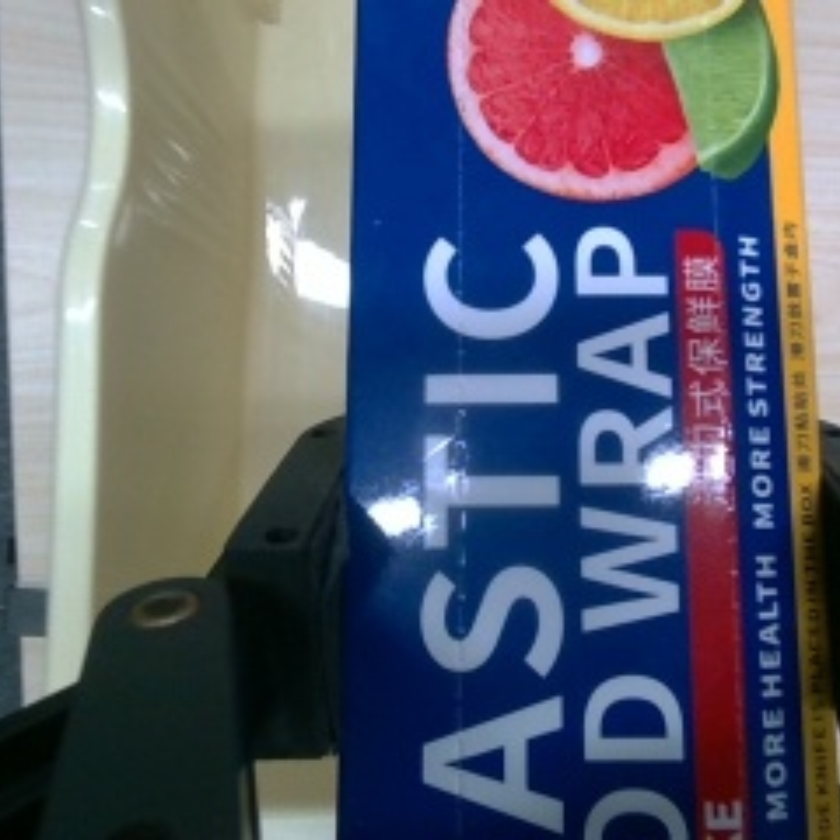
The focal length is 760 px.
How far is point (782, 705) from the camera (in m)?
0.08
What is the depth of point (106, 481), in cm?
18.7
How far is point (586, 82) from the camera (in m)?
0.09
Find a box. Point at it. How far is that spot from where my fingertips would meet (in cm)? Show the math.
Where the fingertips would meet: at (558, 470), depth ≈ 11.4 cm
Box: at (589, 652), depth ≈ 8.1 cm
Forward = object depth - fingertip depth = 8.1 - 11.4 = -3.3 cm
Right of the fingertips ≈ 0.1 cm
Down from the fingertips ≈ 1.7 cm
Total distance = sqrt(forward^2 + right^2 + down^2) = sqrt((-3.3)^2 + 0.1^2 + 1.7^2) = 3.7 cm
